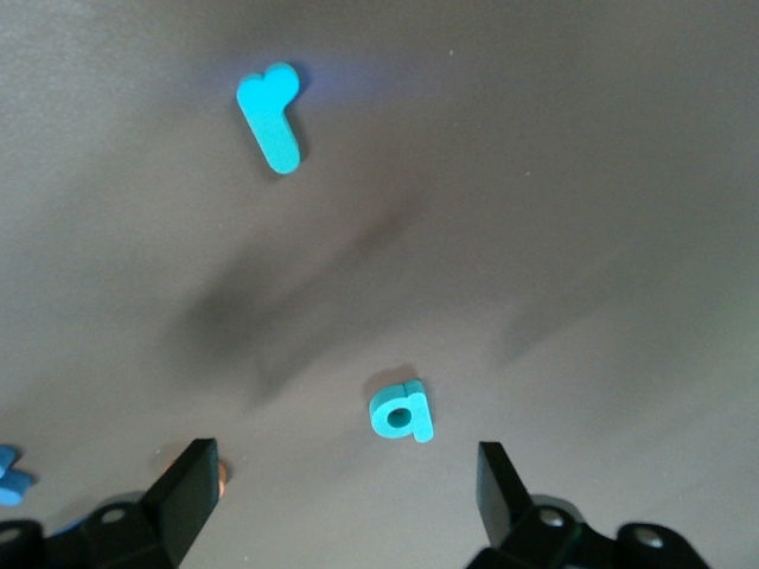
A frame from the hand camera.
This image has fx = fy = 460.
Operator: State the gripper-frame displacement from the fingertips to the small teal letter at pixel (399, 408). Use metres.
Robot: right 0.018 metres, up 0.004 metres, forward 0.033 metres
